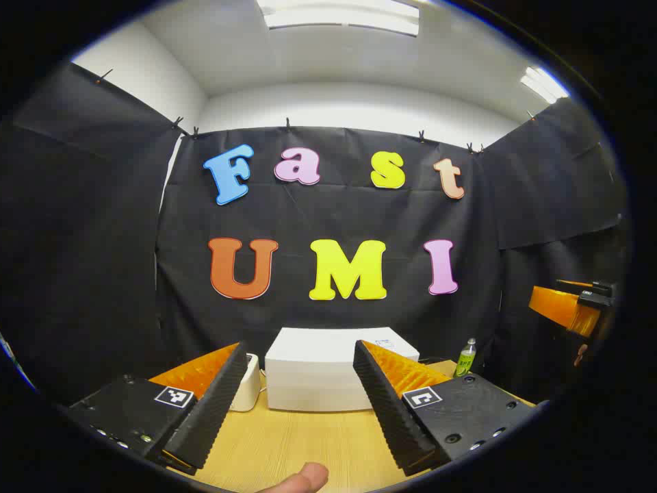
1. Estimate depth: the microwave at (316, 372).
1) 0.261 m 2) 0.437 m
2) 0.437 m
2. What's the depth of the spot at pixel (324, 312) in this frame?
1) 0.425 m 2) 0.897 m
2) 0.897 m
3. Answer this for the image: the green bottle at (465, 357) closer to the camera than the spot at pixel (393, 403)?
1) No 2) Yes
1) No
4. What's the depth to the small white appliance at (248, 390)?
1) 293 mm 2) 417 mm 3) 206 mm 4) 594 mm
2) 417 mm
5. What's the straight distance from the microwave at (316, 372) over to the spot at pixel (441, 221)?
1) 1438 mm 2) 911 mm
2) 911 mm
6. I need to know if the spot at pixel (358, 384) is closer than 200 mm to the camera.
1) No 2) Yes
1) No
